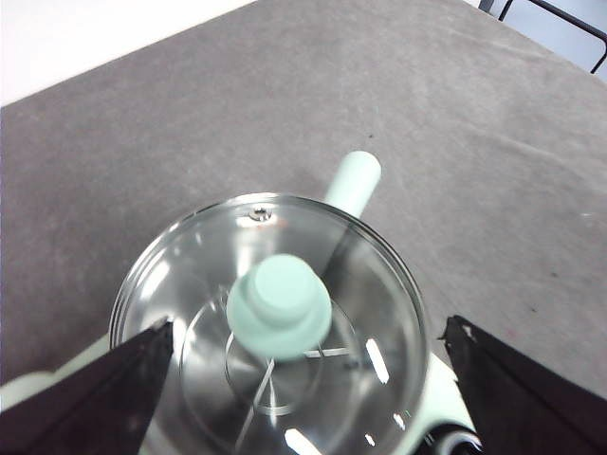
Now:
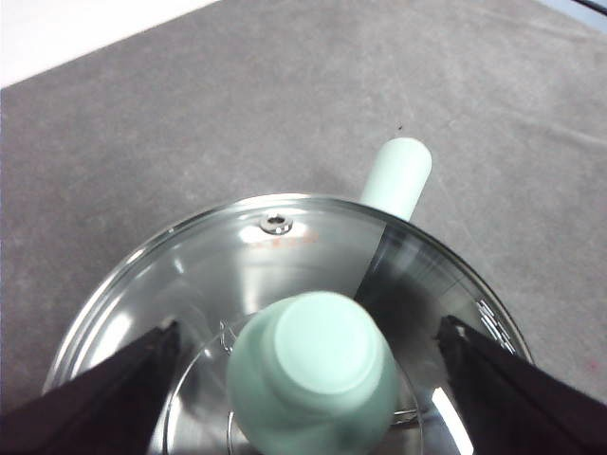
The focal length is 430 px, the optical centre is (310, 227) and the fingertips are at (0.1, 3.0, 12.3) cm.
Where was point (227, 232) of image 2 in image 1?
[226, 221]
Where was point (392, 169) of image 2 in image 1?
[350, 176]
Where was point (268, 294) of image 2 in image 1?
[254, 263]
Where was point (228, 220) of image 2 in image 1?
[227, 212]
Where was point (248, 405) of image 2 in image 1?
[241, 322]
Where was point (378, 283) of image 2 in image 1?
[327, 258]
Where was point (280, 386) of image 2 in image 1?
[259, 307]
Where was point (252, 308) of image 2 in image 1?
[242, 271]
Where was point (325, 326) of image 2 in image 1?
[285, 273]
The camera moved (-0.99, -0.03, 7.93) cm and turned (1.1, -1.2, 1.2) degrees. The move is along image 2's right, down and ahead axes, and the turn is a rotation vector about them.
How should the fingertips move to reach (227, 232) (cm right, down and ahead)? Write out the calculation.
In image 1: (226, 221)
Lens distortion: small
Corrected for the turn = (226, 221) rotated by (-1.1, 1.2, -1.2) degrees = (235, 231)
Shift in x = 235 - 227 = 8 px, too small to triangulate
Estimated depth ≈ 17.3 cm
Right of the camera = (x - centre x) * depth / focal length = (227 - 310) * 17.3 / 430 = -3.3 cm
Down from the camera = (y - centre y) * depth / focal length = (232 - 227) * 17.3 / 430 = 0.2 cm
Offset = (right, down, depth) - fingertips = (-3.3, 0.2, 17.3) - (0.1, 3.0, 12.3) = (-3.4, -2.8, 5.0) cm
Between the fingers? no
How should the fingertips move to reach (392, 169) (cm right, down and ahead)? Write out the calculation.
In image 1: (350, 176)
Lens distortion: small
Corrected for the turn = (350, 176) rotated by (-1.1, 1.2, -1.2) degrees = (358, 183)
Shift in x = 358 - 392 = -34 px
Pixels from centre = 358 - 310 = 48 px
Depth = (focal length * move right - pixels from centre * move ahead) / shift = (430 * (-0.99) - 48 * 7.93) / (-34) = (-425.7 - 380.64) / (-34) = -806.34 / (-34) = 23.7 cm
Right of the camera = (x - centre x) * depth / focal length = (392 - 310) * 23.7 / 430 = 4.5 cm
Down from the camera = (y - centre y) * depth / focal length = (169 - 227) * 23.7 / 430 = -3.2 cm
Offset = (right, down, depth) - fingertips = (4.5, -3.2, 23.7) - (0.1, 3.0, 12.3) = (4.4, -6.2, 11.4) cm
Between the fingers? no
